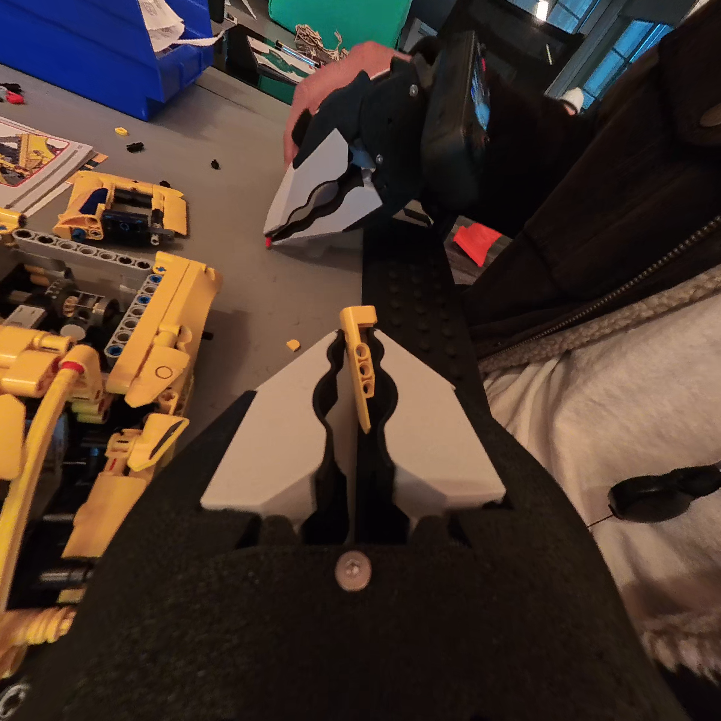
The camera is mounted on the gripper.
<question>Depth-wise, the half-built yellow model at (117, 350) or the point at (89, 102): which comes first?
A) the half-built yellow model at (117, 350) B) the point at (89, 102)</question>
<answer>A)</answer>
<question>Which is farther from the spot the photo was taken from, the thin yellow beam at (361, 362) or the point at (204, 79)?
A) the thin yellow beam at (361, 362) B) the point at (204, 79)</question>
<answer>B)</answer>
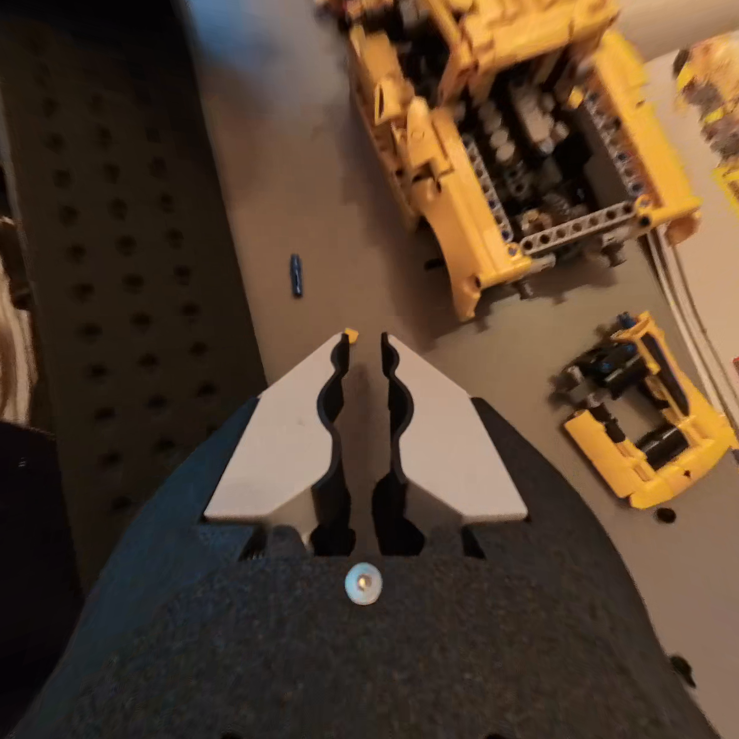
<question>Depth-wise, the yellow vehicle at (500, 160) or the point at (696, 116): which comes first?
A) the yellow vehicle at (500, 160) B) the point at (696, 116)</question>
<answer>A)</answer>
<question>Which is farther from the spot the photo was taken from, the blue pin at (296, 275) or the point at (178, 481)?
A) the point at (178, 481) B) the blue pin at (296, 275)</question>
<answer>B)</answer>
